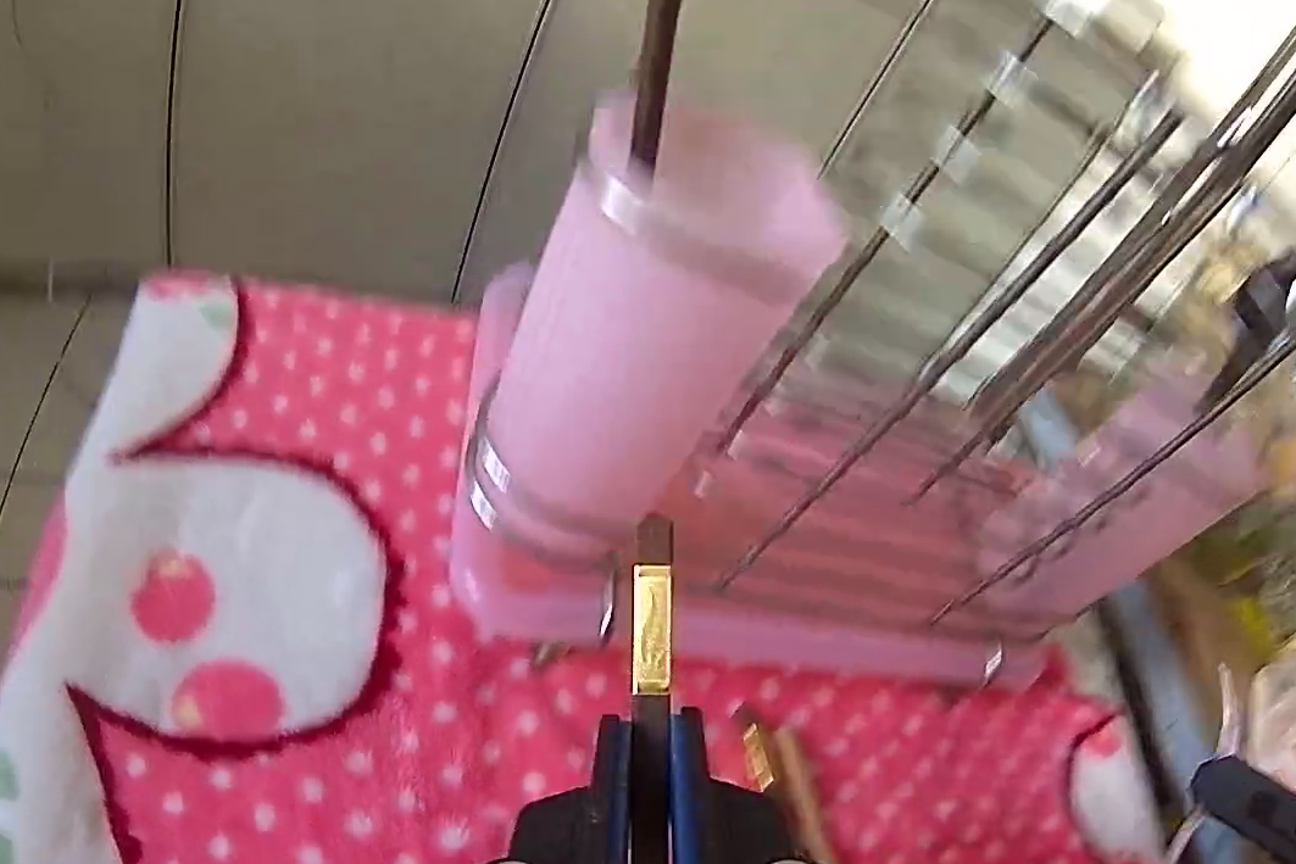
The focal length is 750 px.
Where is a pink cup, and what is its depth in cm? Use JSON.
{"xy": [669, 274], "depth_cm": 14.6}
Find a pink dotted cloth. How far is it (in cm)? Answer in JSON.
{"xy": [331, 830], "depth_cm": 19.3}
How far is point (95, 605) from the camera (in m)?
0.194
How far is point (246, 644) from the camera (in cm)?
21.4
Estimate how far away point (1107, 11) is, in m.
0.610
